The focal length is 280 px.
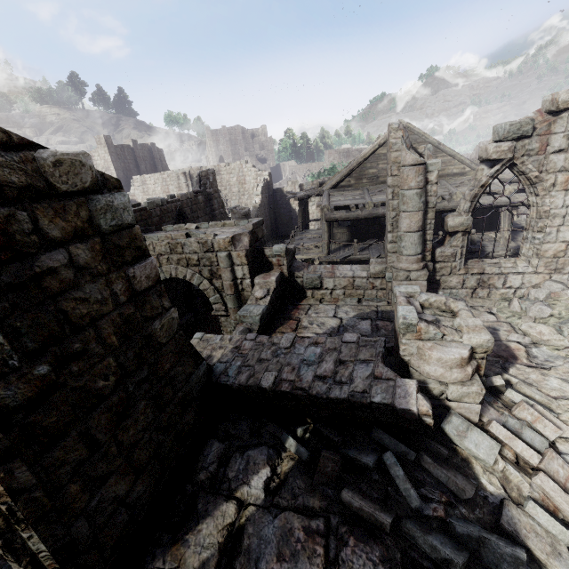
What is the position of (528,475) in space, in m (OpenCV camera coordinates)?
(3.40, 2.66, 3.96)

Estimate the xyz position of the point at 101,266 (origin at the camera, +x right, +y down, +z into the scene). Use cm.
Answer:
(-224, -22, 349)

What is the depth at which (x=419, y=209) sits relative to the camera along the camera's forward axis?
8195 mm

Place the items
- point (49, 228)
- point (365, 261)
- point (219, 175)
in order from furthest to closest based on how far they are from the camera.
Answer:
point (219, 175), point (365, 261), point (49, 228)

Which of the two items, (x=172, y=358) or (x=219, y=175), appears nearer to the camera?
(x=172, y=358)

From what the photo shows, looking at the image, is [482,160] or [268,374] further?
[482,160]

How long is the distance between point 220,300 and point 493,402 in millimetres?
8248

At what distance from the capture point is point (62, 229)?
3.04m

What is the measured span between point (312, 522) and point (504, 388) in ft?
13.3

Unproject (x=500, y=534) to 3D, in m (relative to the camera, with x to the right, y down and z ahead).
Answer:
(2.62, 3.05, 3.46)

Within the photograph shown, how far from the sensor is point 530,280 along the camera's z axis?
8.67m

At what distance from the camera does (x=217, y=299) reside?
10414mm

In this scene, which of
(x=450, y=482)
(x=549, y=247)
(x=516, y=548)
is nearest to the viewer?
(x=516, y=548)

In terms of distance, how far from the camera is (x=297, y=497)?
4293 mm

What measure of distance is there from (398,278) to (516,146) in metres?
4.52

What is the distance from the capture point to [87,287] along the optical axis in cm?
331

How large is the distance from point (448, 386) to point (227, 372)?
3.97 meters

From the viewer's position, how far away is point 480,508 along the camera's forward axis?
3662 millimetres

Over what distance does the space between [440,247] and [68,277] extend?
9521 millimetres

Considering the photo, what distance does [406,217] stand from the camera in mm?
8352

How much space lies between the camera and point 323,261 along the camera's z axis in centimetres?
1568

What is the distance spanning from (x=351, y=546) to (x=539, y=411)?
389 centimetres

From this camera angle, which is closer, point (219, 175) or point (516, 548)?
point (516, 548)
